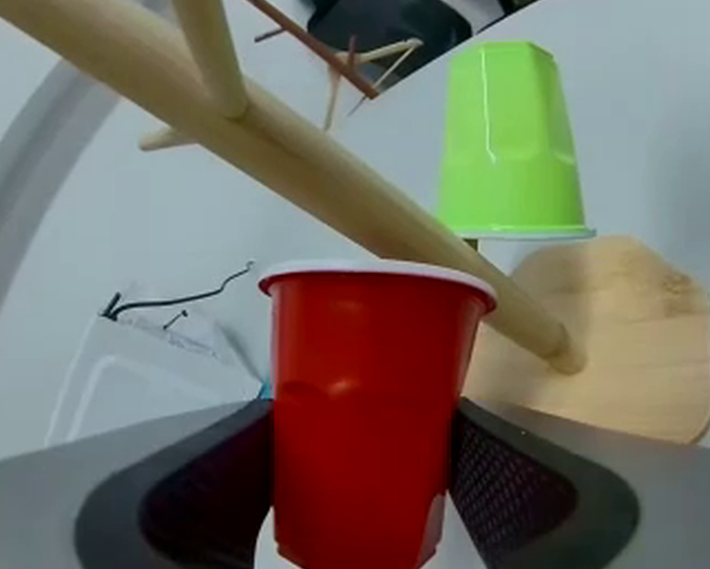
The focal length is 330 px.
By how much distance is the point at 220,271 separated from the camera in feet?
3.14

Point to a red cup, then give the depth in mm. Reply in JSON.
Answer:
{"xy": [366, 419], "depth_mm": 76}

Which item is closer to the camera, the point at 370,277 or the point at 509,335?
the point at 370,277

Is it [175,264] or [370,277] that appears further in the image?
[175,264]

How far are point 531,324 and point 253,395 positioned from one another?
41.5 cm

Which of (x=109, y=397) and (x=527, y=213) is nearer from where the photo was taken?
(x=527, y=213)

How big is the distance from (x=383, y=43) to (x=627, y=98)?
3.761ft

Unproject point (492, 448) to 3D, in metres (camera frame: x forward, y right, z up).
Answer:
(0.070, 0.030, -0.038)

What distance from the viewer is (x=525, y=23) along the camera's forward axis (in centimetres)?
34.6

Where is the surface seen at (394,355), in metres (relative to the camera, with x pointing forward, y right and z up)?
(0.076, 0.009, -0.016)

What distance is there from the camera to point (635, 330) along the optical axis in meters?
0.15

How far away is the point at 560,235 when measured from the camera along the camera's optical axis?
9.8cm

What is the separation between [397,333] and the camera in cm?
7.5

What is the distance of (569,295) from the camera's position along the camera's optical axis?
186 millimetres

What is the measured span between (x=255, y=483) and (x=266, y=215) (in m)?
1.00

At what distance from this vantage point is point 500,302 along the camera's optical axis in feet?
0.41

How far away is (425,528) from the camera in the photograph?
0.08m

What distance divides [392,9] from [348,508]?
4.819ft
